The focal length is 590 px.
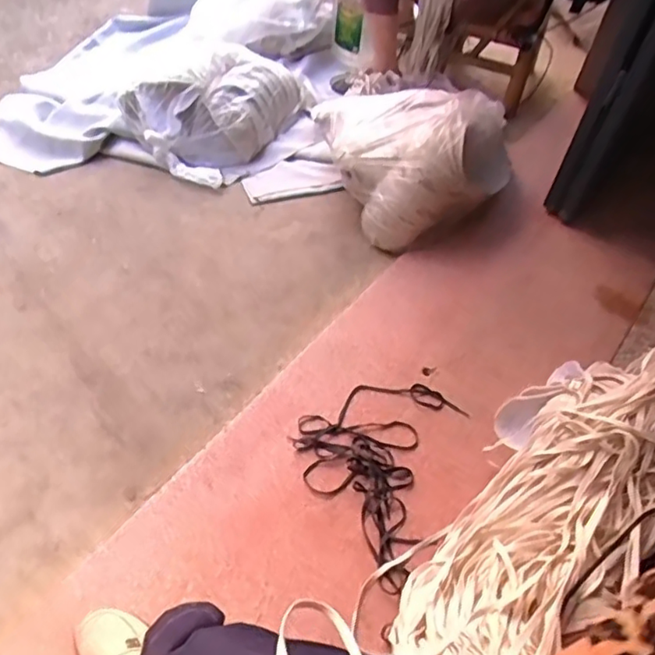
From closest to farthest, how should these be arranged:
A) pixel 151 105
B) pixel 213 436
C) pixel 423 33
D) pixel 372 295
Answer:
1. pixel 213 436
2. pixel 372 295
3. pixel 151 105
4. pixel 423 33

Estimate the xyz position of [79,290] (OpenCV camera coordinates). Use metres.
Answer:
(-0.534, -0.080, 1.274)

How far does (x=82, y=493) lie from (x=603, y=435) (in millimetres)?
785

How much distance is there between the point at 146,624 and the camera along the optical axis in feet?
2.681

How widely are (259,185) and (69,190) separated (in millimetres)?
494

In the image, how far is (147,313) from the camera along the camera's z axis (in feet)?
4.124

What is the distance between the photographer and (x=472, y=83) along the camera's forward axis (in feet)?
6.803

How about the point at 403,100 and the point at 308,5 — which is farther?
the point at 308,5

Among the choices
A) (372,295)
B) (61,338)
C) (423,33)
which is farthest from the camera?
(423,33)

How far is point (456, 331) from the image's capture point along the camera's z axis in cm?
124.6

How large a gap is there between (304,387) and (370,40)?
1394mm

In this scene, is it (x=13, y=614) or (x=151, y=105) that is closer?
(x=13, y=614)

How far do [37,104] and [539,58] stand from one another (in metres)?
1.559

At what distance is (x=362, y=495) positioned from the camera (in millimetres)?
969

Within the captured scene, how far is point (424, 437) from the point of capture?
105.6 centimetres

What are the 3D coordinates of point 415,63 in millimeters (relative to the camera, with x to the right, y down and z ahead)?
(282, -849, 1900)

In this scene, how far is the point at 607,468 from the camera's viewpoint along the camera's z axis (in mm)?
720

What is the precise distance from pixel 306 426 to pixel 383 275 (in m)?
0.429

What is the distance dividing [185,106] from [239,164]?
8.04 inches

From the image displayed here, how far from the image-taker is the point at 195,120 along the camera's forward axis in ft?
5.205

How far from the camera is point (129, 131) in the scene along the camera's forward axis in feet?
5.313

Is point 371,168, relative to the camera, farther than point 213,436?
Yes

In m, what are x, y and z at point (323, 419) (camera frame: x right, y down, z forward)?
(-0.006, 0.165, 1.066)
